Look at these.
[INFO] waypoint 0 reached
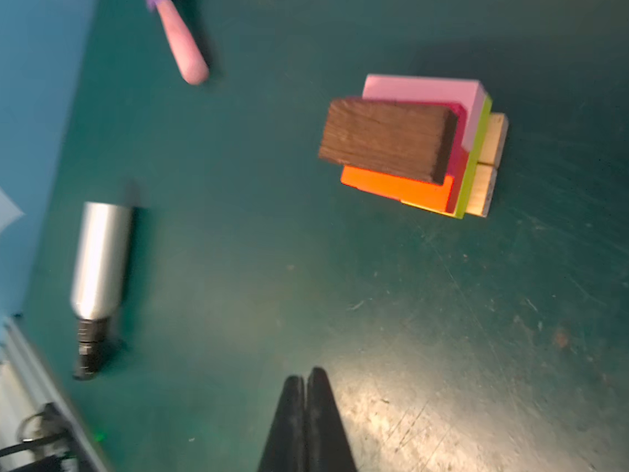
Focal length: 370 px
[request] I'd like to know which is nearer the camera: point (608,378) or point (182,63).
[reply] point (608,378)
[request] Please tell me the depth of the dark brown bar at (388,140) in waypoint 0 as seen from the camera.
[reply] roughly 0.164 m
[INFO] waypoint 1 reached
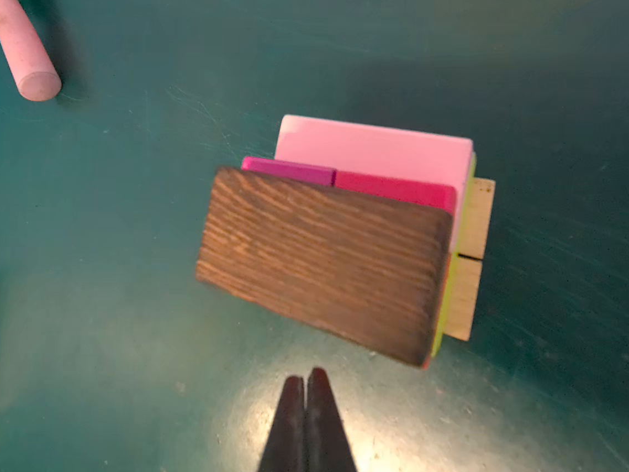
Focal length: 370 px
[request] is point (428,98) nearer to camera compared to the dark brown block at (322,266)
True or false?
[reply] false
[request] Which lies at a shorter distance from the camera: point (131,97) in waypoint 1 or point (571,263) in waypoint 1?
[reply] point (571,263) in waypoint 1
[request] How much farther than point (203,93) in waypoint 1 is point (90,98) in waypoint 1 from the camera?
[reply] roughly 0.039 m
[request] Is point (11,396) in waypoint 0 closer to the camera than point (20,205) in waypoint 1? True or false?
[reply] false
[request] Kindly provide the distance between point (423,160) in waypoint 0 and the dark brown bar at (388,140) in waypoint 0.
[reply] roughly 0.019 m
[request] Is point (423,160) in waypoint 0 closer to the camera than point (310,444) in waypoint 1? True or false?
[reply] false
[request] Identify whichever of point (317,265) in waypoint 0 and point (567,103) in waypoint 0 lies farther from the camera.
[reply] point (317,265) in waypoint 0
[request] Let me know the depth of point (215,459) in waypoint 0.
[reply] roughly 0.323 m
